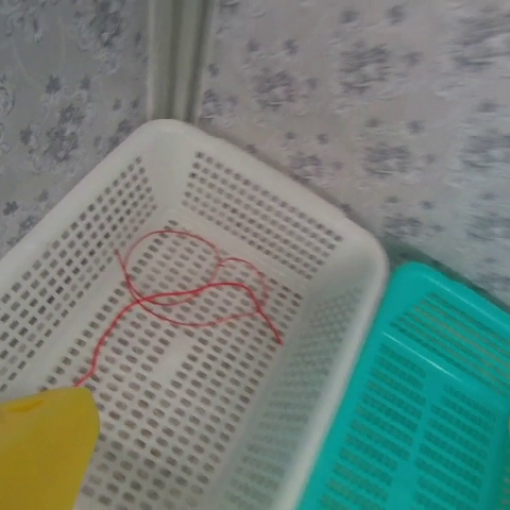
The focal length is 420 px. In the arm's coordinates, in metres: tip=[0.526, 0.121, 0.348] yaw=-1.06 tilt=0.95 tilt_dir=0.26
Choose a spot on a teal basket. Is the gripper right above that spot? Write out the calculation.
Teal basket: pixel (418, 440)
Where the gripper would land: (185, 449)
Error right in the picture ~ 0.241 m
Error up in the picture ~ 0.011 m
Picture right, in the arm's axes = (cos(yaw), sin(yaw)) = (cos(-1.06), sin(-1.06)) = (0.489, -0.872)
Picture up, in the arm's axes = (-sin(yaw), cos(yaw)) = (0.872, 0.489)
Move = error right * picture right + error up * picture up = 0.241 * (0.489, -0.872) + 0.011 * (0.872, 0.489) = (0.127, -0.205) m
Target = tip + move = (0.526, 0.121) + (0.127, -0.205) = (0.653, -0.084) m
Length of the move = sqrt(0.127**2 + (-0.205)**2) = 0.241 m
Lined up (within 0.02 m)? 0.241 >= 0.02, so no
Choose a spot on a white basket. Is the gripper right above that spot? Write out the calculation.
White basket: pixel (218, 413)
Where the gripper would land: (185, 449)
Error right in the picture ~ 0.026 m
Error up in the picture ~ 0.031 m
Picture right, in the arm's axes = (cos(yaw), sin(yaw)) = (cos(-1.06), sin(-1.06)) = (0.489, -0.872)
Picture up, in the arm's axes = (-sin(yaw), cos(yaw)) = (0.872, 0.489)
Move = error right * picture right + error up * picture up = 0.026 * (0.489, -0.872) + 0.031 * (0.872, 0.489) = (0.040, -0.008) m
Target = tip + move = (0.526, 0.121) + (0.040, -0.008) = (0.566, 0.113) m
Length of the move = sqrt(0.040**2 + (-0.008)**2) = 0.041 m
Lined up (within 0.02 m)? 0.041 >= 0.02, so no
